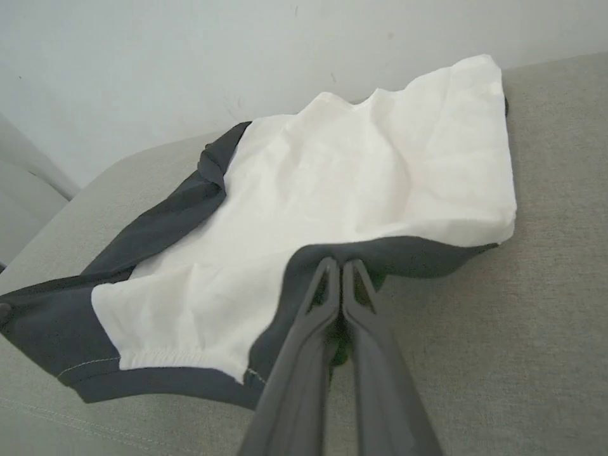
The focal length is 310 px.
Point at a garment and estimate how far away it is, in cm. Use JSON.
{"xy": [371, 182], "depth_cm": 28.0}
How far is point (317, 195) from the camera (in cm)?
30.3
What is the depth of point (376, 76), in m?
0.59
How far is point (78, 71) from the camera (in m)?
0.70
